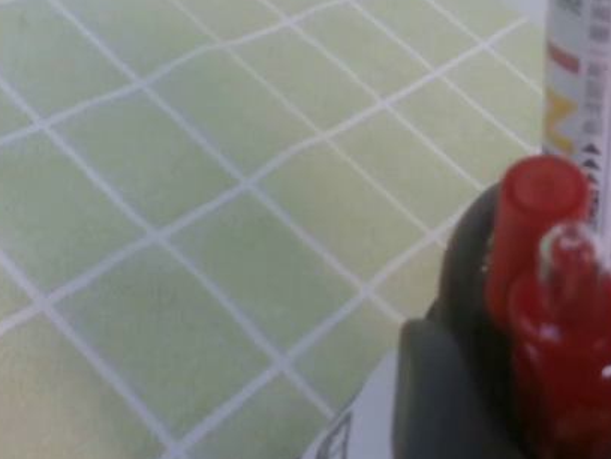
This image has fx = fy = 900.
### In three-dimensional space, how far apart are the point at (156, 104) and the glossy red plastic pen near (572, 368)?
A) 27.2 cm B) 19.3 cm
B

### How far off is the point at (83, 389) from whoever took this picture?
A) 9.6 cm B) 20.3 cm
B

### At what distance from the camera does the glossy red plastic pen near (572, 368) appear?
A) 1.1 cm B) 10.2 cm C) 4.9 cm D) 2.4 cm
B

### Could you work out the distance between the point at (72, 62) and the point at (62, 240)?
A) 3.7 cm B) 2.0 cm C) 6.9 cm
C

